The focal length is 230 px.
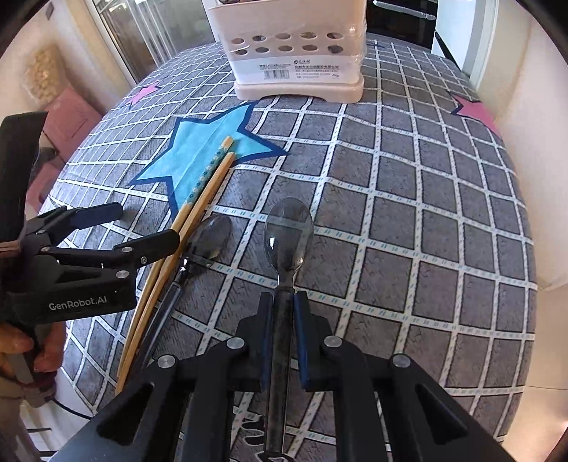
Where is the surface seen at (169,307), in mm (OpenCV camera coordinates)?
(-81, 53, 138)

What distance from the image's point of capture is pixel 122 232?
17.8 centimetres

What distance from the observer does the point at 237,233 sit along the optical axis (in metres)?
0.16

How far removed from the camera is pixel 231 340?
7.6cm

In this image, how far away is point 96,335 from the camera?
13.3 centimetres

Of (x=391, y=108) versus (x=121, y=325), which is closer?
(x=121, y=325)

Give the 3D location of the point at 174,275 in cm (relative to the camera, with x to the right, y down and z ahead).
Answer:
(-8.1, 3.2, 15.0)

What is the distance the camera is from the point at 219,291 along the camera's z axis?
14.0 cm

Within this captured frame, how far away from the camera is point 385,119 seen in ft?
0.64

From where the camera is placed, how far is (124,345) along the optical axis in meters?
0.12

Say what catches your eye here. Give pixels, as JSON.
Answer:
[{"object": "clear grey plastic spoon", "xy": [288, 231]}, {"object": "beige utensil holder", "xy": [288, 47]}]

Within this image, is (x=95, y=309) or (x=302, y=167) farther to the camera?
(x=302, y=167)

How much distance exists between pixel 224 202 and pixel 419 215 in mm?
150

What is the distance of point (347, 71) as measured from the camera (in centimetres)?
18.2

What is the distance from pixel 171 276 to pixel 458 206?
23.1 cm

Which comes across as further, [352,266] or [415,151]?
[415,151]

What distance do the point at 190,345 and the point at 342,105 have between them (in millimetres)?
262

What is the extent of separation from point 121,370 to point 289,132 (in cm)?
25.3
